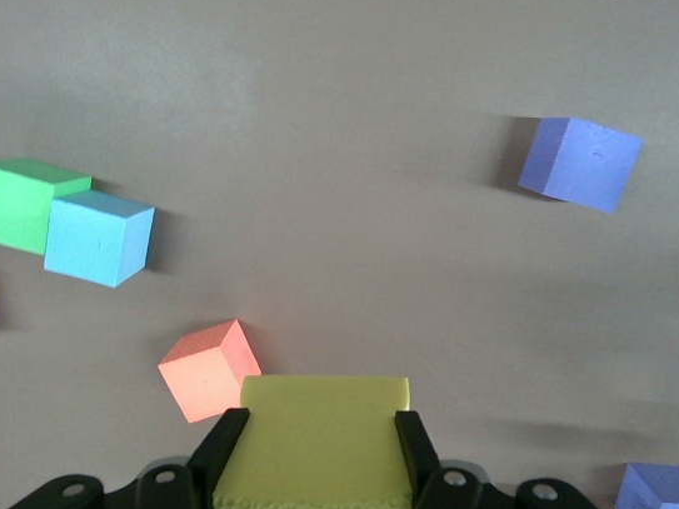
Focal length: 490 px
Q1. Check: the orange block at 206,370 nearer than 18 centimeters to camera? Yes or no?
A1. No.

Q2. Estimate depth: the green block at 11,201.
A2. 38.5 centimeters.

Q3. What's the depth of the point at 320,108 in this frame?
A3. 41.9 centimeters.

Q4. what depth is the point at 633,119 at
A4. 41.6 centimeters.

